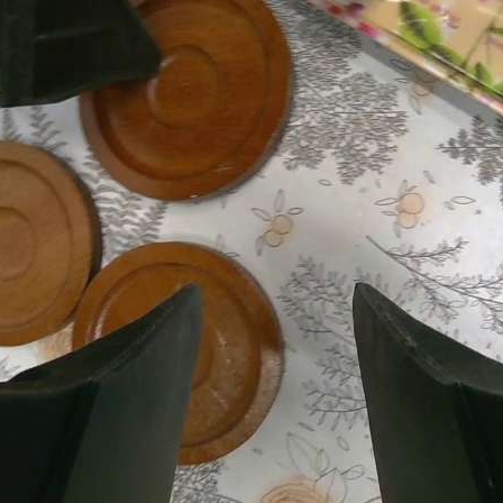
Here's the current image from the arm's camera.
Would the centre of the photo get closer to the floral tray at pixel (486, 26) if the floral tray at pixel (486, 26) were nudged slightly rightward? no
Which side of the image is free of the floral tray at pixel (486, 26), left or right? left
